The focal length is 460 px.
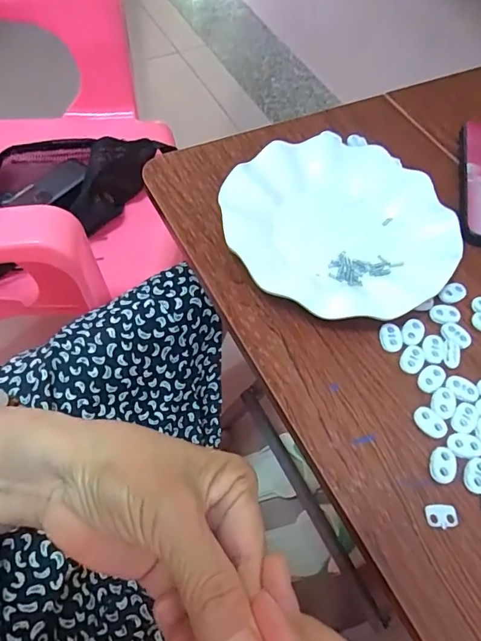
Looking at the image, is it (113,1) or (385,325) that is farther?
(113,1)

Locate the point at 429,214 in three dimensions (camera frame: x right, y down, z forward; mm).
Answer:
(161, -90, 395)

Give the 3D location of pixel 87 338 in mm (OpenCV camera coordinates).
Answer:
(-148, 17, 448)

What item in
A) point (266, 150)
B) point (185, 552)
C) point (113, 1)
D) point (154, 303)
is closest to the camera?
point (185, 552)

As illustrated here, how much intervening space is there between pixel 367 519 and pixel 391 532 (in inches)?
0.60

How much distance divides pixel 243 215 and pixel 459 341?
19.3 centimetres

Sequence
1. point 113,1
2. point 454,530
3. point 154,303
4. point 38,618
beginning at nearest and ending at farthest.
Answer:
point 454,530 → point 38,618 → point 154,303 → point 113,1

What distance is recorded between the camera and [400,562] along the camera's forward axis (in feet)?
0.900

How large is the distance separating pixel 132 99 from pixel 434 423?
892mm

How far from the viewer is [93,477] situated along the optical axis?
18.1cm

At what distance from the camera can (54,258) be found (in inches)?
16.47

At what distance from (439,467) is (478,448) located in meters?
0.032

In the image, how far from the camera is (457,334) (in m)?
0.349

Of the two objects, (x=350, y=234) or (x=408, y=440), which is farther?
(x=350, y=234)

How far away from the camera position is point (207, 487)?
20.0 cm

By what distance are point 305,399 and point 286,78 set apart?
4.506 feet

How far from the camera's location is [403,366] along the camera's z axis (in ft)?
1.089

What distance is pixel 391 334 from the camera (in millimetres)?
342

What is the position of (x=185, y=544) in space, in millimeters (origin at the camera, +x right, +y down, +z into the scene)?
(-19, 79, 164)

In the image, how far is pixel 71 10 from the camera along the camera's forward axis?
2.253 feet

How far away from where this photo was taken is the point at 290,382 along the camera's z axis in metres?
0.324

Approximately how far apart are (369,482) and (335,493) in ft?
0.077

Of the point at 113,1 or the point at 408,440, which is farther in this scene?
the point at 113,1
